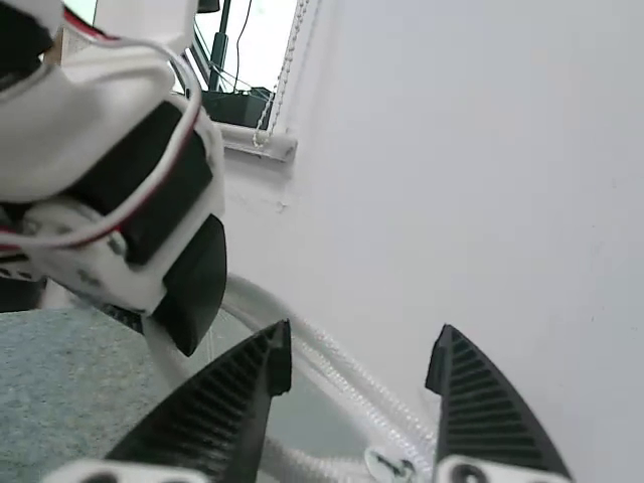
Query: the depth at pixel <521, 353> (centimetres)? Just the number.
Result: 39.8
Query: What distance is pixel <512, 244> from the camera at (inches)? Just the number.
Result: 16.0
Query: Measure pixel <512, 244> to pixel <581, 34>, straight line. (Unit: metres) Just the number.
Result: 0.184
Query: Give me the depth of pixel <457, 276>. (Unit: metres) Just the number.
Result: 0.440
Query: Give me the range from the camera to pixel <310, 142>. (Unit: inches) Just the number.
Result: 22.5
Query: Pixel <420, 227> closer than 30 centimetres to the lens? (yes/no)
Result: No
